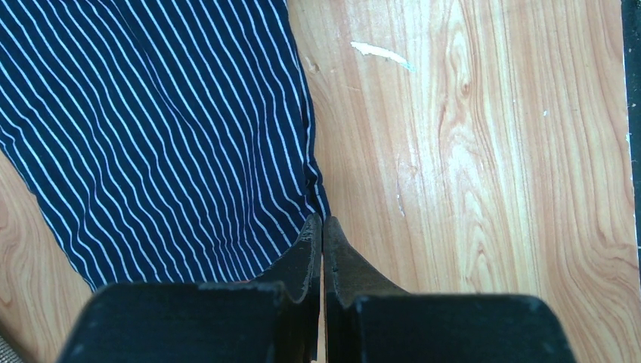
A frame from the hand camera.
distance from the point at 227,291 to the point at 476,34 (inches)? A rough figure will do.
7 inches.
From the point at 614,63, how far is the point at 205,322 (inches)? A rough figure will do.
8 inches.
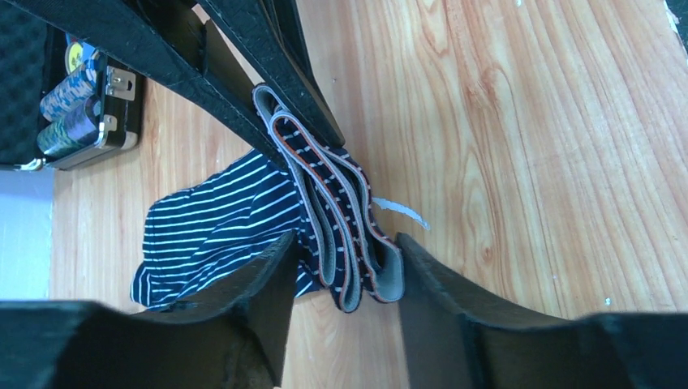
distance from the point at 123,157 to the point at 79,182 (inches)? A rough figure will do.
6 inches.
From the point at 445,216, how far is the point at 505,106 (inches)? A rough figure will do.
2 inches.
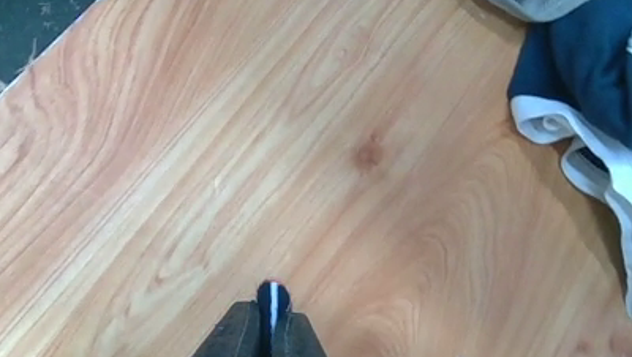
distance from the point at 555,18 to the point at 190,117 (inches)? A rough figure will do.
7 inches.
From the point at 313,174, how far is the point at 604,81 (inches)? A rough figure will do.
5 inches.
